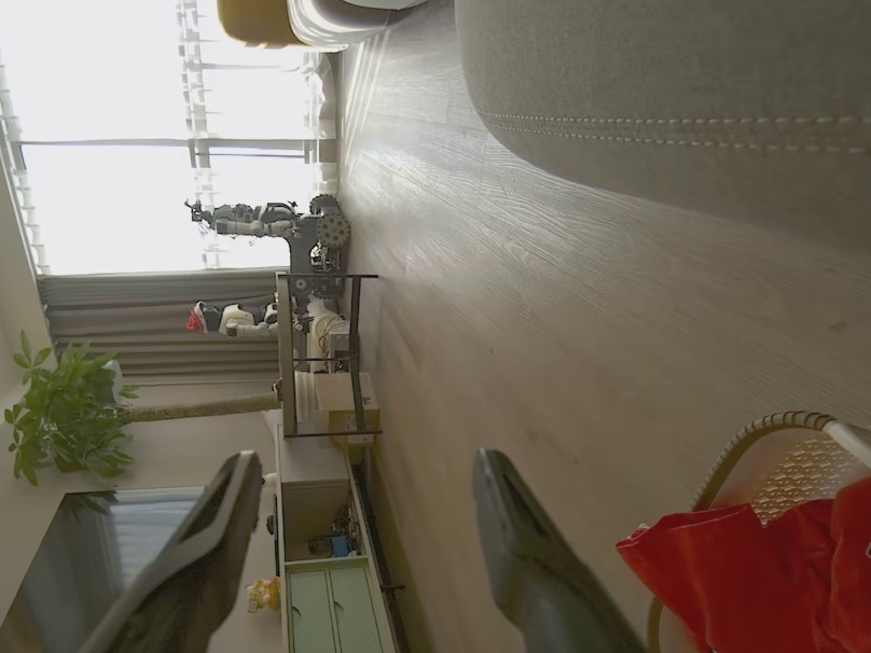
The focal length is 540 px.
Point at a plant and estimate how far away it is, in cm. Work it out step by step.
Position in the image: (66, 415)
Endpoints: (67, 471), (71, 345)
Span in pixels = √((71 − 67)² + (471 − 345)²) = 126 px
True span ≈ 85.8 cm
Depth = focal length × true span ÷ span in pixels = 540 × 85.8 ÷ 126 = 367.7 cm
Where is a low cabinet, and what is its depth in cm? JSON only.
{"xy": [331, 628], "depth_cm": 178.0}
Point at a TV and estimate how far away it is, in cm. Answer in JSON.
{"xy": [82, 577], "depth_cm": 261.9}
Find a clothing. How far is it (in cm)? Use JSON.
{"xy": [860, 609], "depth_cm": 32.8}
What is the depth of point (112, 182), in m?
3.674
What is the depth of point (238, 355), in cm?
402.4
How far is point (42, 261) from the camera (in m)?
3.889
